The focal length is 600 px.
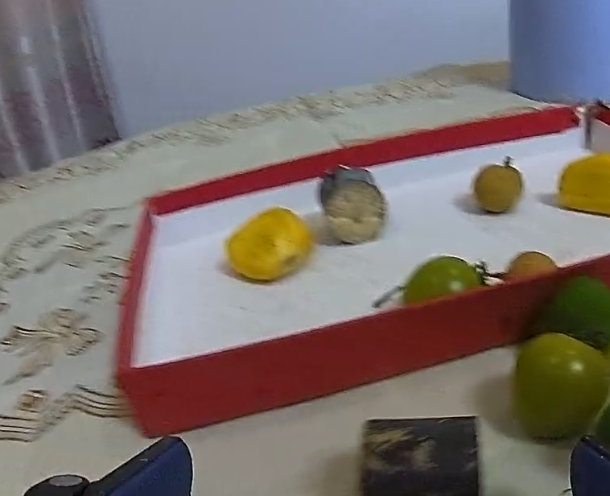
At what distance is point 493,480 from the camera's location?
175 millimetres

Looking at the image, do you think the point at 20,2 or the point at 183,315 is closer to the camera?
the point at 183,315

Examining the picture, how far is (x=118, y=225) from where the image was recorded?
447mm

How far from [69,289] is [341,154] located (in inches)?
7.66

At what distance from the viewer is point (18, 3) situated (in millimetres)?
1135

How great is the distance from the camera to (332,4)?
120.7 cm

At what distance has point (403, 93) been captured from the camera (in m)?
0.649

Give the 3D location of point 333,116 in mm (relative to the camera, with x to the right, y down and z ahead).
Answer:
(27, -135, 609)

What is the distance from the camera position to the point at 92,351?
29.4 centimetres

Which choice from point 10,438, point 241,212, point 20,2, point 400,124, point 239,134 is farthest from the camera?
point 20,2

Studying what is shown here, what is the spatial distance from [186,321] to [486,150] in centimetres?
23.3

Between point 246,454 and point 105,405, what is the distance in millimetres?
80

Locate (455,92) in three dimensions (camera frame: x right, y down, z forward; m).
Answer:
(0.158, -0.170, 0.622)

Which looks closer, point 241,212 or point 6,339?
point 6,339

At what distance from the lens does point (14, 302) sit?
369 millimetres

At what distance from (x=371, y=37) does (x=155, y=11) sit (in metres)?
0.490

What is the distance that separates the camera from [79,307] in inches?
13.43

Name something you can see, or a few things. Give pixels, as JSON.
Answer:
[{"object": "dark chunk", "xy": [422, 476]}]
